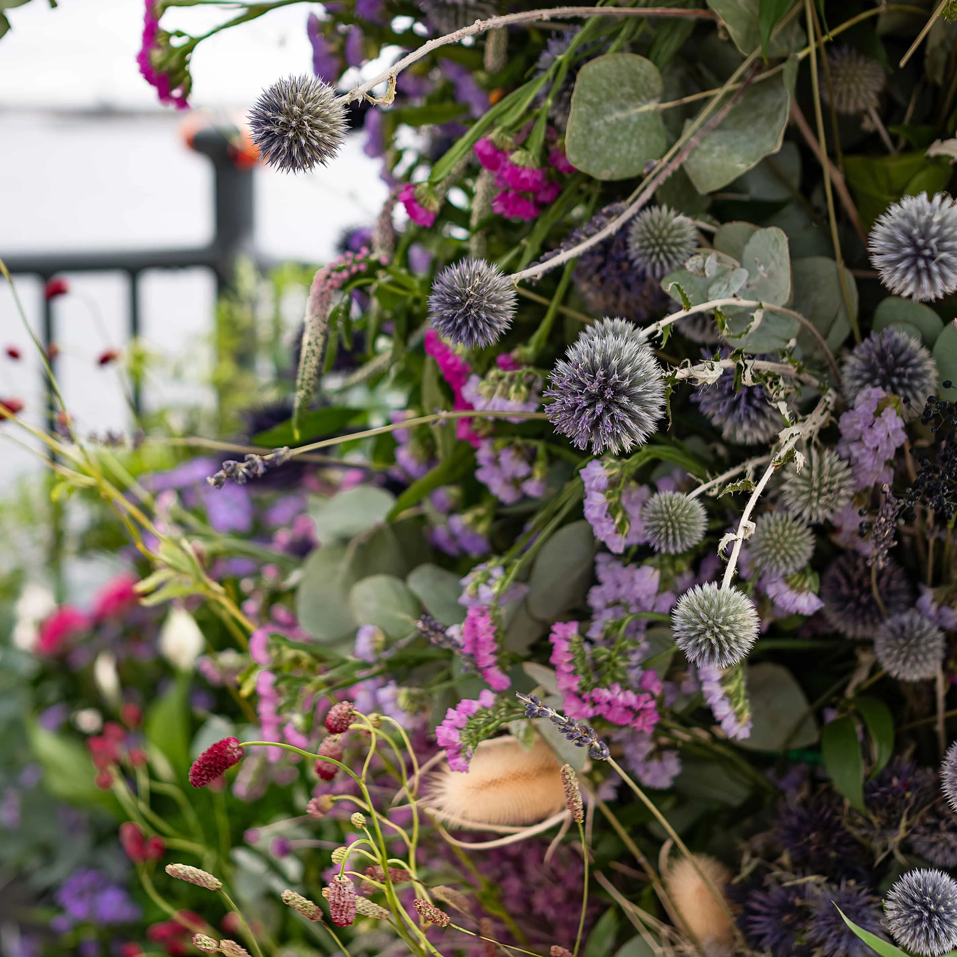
Input: Can the hand, opened 3in, get around the spiky round flower head at x=607, y=389?
A. Yes B. No
Output: A.
Input: What is the maximum extent of the purple flower cluster at x=871, y=438?
A. 0.8in B. 2.7in C. 5.1in D. 1.4in
Output: D.
Input: How much distance separates the camera from the eucalyptus leaf at x=615, y=117?
A. 50.2in B. 32.1in C. 13.1in D. 20.5in
Output: D.
